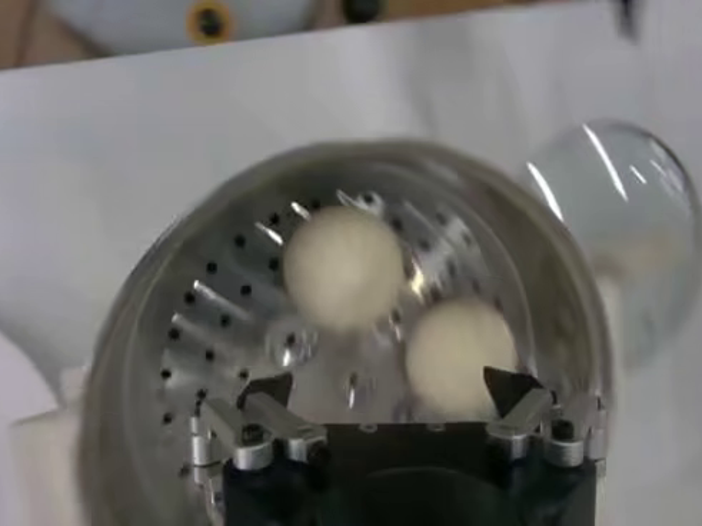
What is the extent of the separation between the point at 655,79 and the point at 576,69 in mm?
109

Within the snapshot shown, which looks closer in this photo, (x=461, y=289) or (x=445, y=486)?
(x=445, y=486)

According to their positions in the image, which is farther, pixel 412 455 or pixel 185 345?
pixel 185 345

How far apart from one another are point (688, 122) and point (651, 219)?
126 millimetres

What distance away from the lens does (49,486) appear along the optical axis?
225 millimetres

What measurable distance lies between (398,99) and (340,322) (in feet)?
0.877

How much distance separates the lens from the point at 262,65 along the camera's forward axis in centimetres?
42.4

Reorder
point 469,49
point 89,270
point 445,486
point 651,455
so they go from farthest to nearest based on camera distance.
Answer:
point 651,455 → point 469,49 → point 89,270 → point 445,486

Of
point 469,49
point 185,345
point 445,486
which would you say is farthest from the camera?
point 469,49

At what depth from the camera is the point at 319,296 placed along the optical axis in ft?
0.899

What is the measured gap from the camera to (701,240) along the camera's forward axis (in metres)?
0.557

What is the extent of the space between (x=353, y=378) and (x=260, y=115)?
0.252 meters

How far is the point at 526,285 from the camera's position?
0.297 m

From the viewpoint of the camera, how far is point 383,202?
29.4cm

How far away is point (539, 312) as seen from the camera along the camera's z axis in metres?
0.300

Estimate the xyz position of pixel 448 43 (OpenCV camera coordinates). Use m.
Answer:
(0.097, -0.218, 0.468)

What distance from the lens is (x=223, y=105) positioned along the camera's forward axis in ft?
1.372

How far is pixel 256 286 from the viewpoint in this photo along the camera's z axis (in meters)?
0.291

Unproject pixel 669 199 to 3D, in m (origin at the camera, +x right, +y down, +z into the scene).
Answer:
(0.381, -0.076, 0.545)

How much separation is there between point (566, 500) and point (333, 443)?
0.073 meters

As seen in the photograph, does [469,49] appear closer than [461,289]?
No

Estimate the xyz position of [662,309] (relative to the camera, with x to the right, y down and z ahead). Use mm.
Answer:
(376, 56, 548)

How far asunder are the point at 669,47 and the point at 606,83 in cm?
10.0
